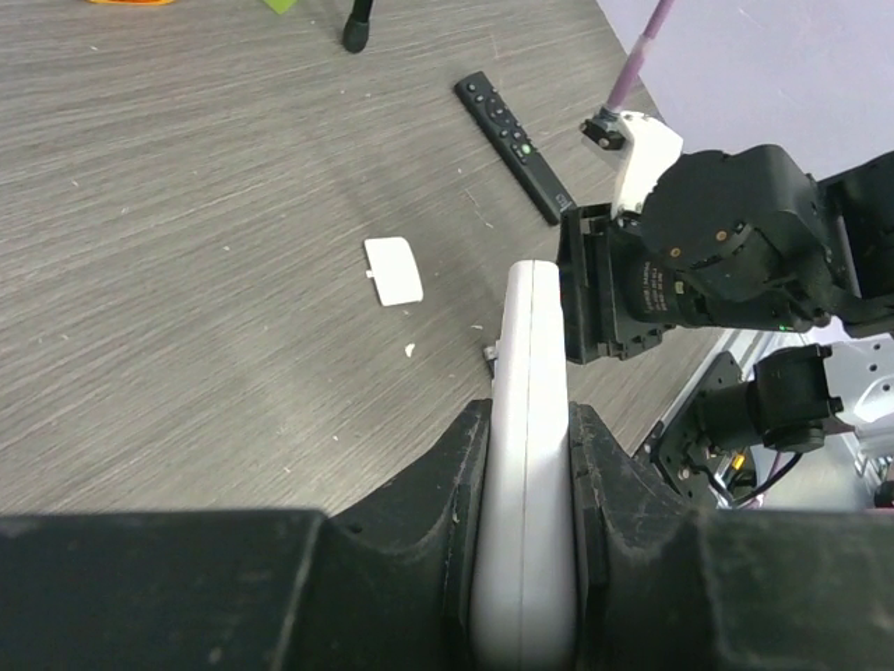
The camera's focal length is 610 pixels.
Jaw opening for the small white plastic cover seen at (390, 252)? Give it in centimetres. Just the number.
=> 3.4
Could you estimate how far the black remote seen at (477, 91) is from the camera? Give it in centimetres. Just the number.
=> 53.3
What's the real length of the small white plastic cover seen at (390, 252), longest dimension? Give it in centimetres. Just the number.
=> 4.9
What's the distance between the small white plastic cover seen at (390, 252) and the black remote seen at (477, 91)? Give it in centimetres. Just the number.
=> 19.3
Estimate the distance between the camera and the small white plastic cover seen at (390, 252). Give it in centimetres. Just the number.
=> 43.2
